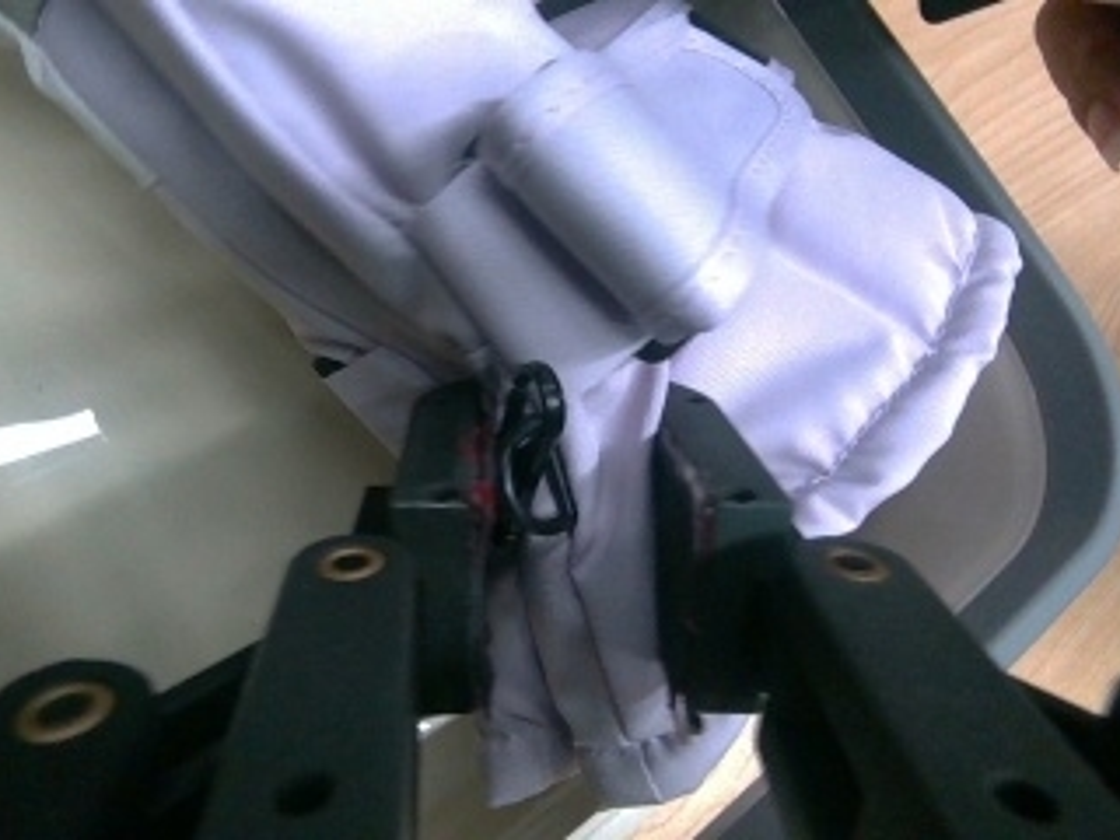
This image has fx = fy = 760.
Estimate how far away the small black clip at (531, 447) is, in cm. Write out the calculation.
Physical span ≈ 1.9 cm
Edge pixels: (523, 369), (540, 533)
Span in the image = √((540 − 523)² + (533 − 369)²) = 165 px
Distance = focal length × physical span / span in the image = 760 × 1.9 / 165 = 8.8 cm
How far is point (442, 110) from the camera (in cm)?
8.7
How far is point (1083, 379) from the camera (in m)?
0.13
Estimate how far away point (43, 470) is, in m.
0.15
